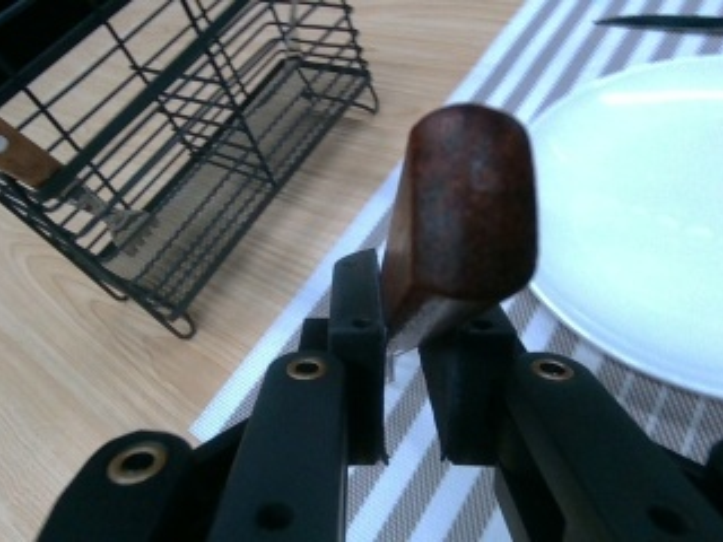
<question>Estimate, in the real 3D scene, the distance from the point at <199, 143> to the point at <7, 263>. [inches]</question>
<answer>The distance is about 6.7 in.</answer>
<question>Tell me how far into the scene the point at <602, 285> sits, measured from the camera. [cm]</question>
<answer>22.7 cm or so.</answer>
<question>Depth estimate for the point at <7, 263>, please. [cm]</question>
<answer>Roughly 36.1 cm from the viewpoint.</answer>
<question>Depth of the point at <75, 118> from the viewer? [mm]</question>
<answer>Somewhere near 464 mm.</answer>
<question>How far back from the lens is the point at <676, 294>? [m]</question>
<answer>0.217 m.</answer>
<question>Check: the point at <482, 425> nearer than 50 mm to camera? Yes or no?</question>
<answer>no</answer>
